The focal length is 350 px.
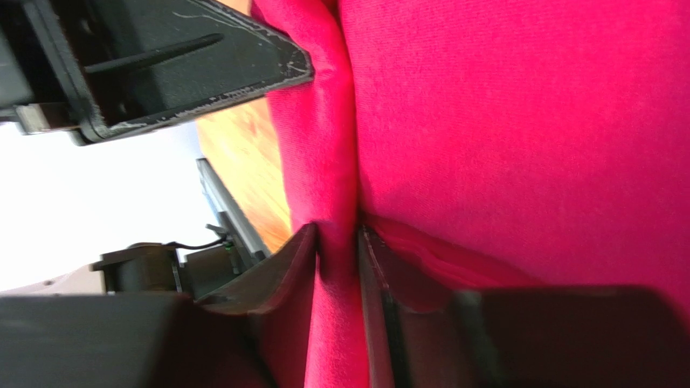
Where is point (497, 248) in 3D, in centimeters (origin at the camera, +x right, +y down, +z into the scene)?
(4.2, 1.5, 9.2)

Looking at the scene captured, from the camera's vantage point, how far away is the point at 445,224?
10.6 cm

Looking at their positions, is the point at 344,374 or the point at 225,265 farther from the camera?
the point at 225,265

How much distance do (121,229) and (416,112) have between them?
76.7cm

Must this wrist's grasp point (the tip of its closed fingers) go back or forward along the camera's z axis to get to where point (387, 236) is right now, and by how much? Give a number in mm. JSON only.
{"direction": "back", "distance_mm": 26}

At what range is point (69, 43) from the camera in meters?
0.120

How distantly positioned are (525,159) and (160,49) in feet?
0.427

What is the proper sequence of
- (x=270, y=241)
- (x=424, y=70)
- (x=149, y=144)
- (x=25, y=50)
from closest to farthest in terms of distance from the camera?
1. (x=424, y=70)
2. (x=25, y=50)
3. (x=270, y=241)
4. (x=149, y=144)

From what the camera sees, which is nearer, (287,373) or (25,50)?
(287,373)

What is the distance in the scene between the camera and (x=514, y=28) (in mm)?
74

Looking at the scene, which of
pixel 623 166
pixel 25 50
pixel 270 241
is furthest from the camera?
pixel 270 241

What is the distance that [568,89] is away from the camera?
0.068 m

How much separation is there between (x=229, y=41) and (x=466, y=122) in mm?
94

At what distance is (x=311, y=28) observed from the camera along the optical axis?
0.405ft

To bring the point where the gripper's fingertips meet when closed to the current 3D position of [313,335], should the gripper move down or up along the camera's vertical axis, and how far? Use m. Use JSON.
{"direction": "down", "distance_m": 0.042}

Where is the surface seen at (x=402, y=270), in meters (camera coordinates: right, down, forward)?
(0.017, 0.021, 0.093)

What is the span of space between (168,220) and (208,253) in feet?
1.217

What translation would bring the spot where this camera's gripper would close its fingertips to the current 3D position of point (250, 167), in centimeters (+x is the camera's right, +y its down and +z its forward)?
(-8.3, -4.1, 17.6)

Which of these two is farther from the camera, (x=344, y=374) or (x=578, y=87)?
(x=344, y=374)

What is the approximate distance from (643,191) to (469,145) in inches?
1.49

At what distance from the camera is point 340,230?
0.441 ft

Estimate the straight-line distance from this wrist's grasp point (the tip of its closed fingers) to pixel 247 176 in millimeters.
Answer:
221

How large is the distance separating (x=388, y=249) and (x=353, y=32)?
74 mm

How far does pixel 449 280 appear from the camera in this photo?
0.092 metres

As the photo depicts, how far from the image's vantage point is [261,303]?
0.069 metres

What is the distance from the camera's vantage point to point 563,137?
7.1 cm

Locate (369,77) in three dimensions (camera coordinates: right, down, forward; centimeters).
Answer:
(1.0, -3.9, 11.7)
